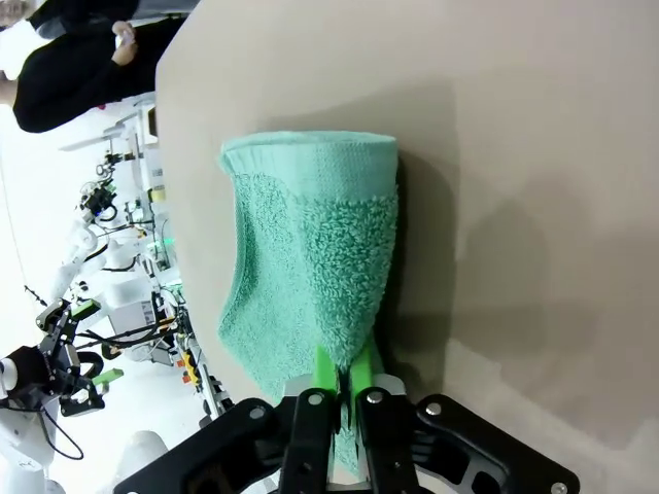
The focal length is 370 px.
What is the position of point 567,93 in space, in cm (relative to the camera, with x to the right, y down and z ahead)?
(6.6, -4.4, 8.2)

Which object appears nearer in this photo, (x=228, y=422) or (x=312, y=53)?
(x=228, y=422)

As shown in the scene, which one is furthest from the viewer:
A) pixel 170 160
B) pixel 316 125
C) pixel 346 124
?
pixel 170 160

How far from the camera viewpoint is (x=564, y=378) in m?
0.103

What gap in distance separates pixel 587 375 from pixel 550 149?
0.235 ft

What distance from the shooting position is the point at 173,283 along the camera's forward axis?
1.690 m

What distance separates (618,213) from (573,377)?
56 mm

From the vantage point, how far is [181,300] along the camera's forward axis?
1.665 m

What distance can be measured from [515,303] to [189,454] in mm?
110

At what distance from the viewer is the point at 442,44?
11.3 centimetres

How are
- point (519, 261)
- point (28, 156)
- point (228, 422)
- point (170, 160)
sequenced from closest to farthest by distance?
point (228, 422) → point (519, 261) → point (170, 160) → point (28, 156)

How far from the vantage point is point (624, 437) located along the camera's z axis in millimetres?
83

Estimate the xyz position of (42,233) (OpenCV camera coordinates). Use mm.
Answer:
(-3374, -225, 3452)

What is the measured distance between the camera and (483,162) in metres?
0.115

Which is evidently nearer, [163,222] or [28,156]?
[163,222]

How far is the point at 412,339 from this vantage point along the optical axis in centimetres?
16.7

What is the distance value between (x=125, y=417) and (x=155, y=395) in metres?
0.381

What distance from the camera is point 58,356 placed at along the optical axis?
37.4 cm

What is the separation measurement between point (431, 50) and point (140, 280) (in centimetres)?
181.3

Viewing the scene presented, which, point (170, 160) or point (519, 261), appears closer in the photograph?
point (519, 261)

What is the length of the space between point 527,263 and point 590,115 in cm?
5.1

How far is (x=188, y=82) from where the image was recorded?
40.4 centimetres

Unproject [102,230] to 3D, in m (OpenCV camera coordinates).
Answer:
(-1.180, -0.115, 1.683)
